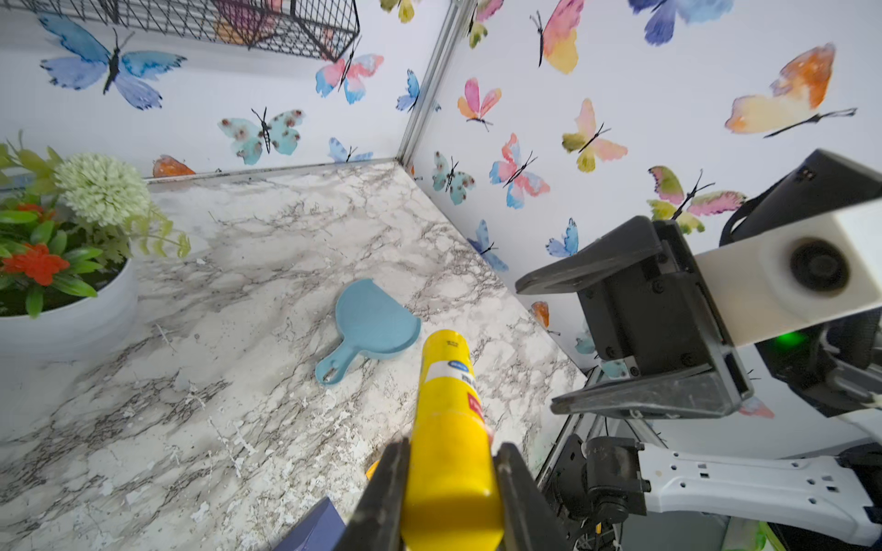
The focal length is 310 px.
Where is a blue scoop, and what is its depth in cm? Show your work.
Location: (378, 326)
Opposite edges: (324, 384), (393, 299)
Size in the image = sqrt((393 - 324)^2 + (384 - 299)^2) = 109 px
Physical size: about 18.1 cm
Distance from the camera = focal length * physical size / size in the image = 310 * 18.1 / 109 = 51.5 cm
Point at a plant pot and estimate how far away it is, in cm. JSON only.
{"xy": [108, 312], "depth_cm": 31.5}
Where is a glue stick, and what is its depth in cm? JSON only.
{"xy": [451, 511], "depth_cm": 7.2}
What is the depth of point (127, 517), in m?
0.290
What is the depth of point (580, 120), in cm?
57.8
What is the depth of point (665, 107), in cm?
49.6
